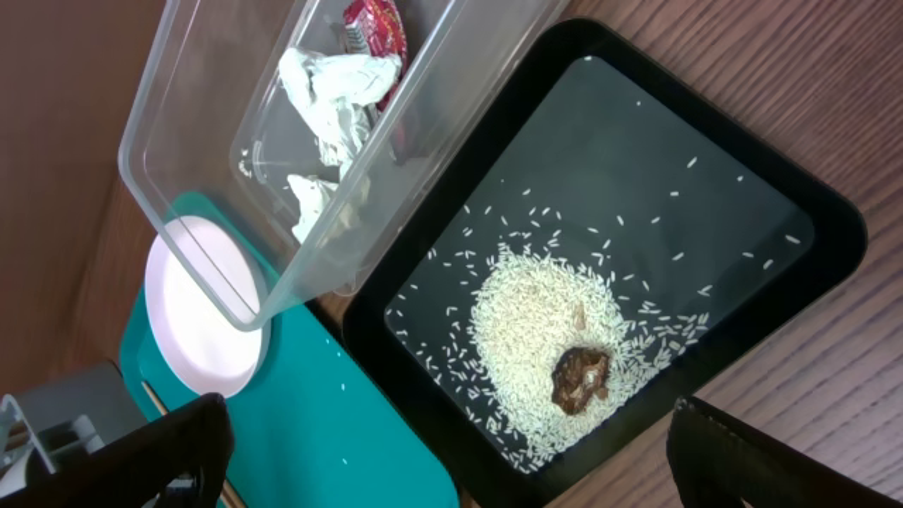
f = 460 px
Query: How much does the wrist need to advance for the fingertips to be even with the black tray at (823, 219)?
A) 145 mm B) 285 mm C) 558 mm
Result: A)
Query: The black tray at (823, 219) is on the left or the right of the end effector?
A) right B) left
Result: A)
